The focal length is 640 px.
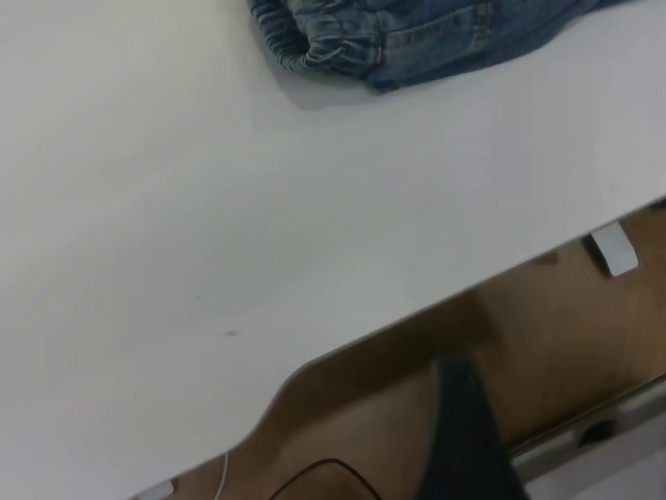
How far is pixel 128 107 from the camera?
1.441ft

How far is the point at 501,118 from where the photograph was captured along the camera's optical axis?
43.5 centimetres

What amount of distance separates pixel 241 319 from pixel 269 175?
99 mm

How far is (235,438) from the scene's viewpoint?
0.373 meters

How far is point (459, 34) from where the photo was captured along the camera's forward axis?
17.49 inches

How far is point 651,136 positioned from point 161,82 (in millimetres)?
335

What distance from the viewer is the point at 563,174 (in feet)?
1.384

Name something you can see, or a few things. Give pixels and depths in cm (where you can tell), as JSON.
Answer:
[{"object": "small white bracket", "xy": [614, 250]}, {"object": "pants", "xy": [447, 32], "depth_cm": 44.3}, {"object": "thin dark cable", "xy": [331, 460]}]

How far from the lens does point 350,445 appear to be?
0.873 meters

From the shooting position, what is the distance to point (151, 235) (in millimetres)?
410

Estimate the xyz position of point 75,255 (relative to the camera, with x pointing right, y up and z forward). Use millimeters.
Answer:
(-167, 1, 405)

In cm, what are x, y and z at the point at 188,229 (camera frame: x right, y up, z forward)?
(-9.8, 1.8, 41.1)

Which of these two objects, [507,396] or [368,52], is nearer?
[368,52]

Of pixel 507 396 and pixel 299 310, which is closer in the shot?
pixel 299 310

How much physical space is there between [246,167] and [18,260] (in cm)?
15.4

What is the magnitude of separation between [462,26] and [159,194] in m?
0.236

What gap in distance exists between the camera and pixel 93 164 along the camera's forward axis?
1.395 ft
